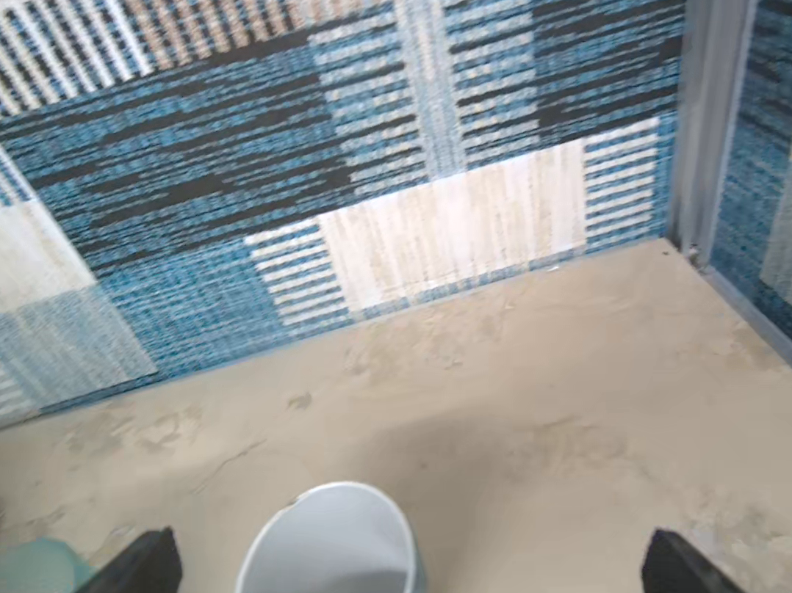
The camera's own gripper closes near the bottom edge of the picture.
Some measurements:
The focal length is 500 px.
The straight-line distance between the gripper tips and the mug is 22.2 cm.
